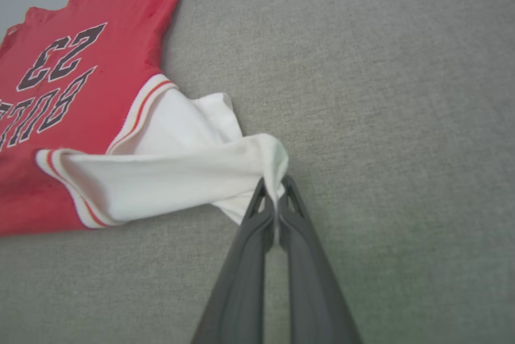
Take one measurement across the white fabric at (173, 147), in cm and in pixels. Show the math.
Physical size ≈ 7.6 cm
Opposite edges: (173, 211), (174, 89)
Size in the image = sqrt((174 - 173)^2 + (211 - 89)^2) = 122 px
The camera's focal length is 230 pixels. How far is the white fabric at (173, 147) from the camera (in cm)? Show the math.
Distance = focal length * physical size / size in the image = 230 * 7.6 / 122 = 14.3 cm
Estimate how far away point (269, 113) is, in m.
0.149
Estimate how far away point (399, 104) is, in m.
0.134
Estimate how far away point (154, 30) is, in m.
0.196
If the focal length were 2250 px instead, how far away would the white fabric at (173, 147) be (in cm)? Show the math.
Distance = focal length * physical size / size in the image = 2250 * 7.6 / 122 = 140.2 cm
